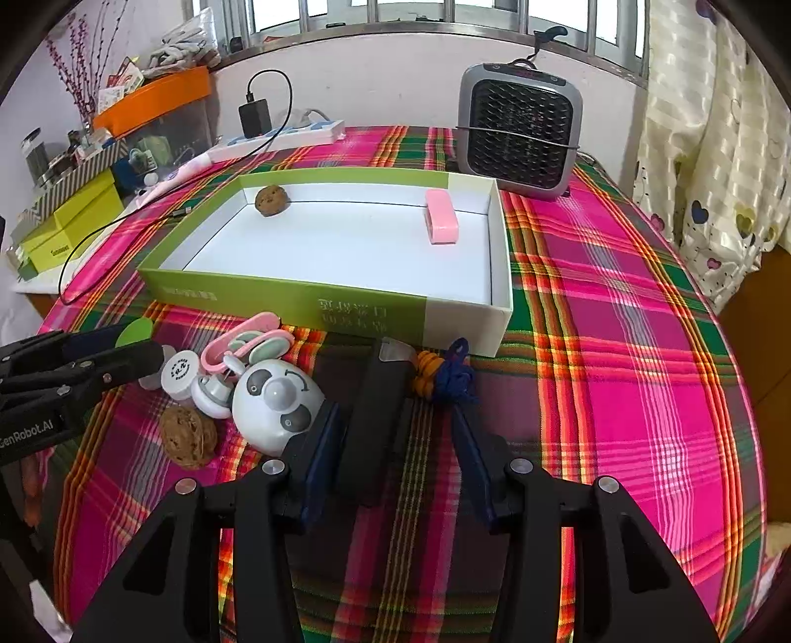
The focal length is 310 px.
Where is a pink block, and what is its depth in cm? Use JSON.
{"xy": [441, 223], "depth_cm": 19.1}
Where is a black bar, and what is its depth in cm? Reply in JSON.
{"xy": [376, 416], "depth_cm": 10.3}
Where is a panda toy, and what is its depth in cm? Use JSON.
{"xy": [277, 406], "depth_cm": 11.3}
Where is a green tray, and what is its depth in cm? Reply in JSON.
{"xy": [277, 297], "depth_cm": 14.5}
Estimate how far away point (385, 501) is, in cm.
10.8
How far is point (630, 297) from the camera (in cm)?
17.4
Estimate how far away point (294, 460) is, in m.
0.079
